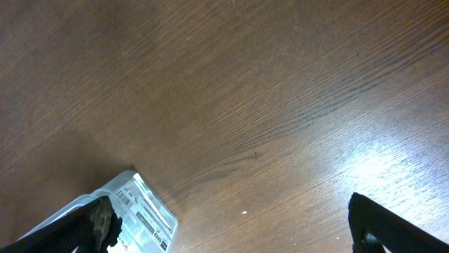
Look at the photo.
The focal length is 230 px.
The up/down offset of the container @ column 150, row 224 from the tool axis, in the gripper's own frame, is 145 mm down.
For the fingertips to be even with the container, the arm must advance 122 mm.
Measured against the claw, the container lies left.
